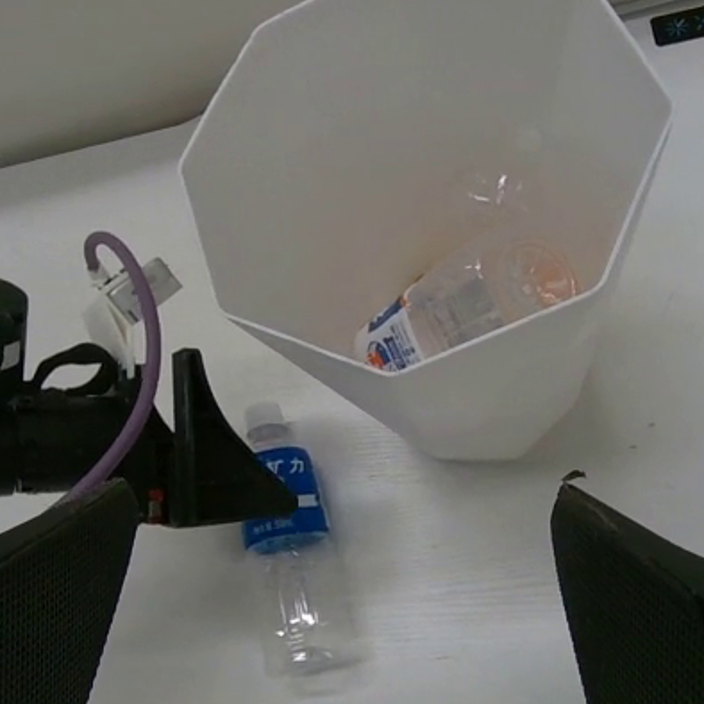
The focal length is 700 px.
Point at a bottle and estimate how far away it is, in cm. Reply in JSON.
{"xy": [308, 631], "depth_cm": 54.6}
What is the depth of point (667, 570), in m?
0.096
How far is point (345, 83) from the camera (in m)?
0.382
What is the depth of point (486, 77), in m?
0.385
